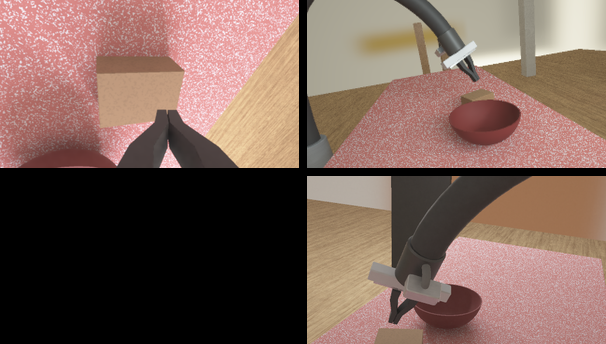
For this image, determine the depth of the box at (136,88). Answer: Approx. 184 millimetres
Check the photo: how much farther is point (197,73) than point (1,58)? Answer: Approx. 82 millimetres
Determine whether point (288,67) or point (31,68) is closer to the camera. Answer: Point (31,68)
Tell me how far into the scene point (197,34) sits, measured from the camera. Answer: Approx. 229 millimetres
Distance between the box at (136,88) and point (197,73) please Answer: Approx. 124 millimetres
What depth would a depth sensor at the camera report for point (68,109)? Answer: Approx. 230 millimetres
I want to know how far point (163,50) is from the camera. Answer: Approx. 227 millimetres
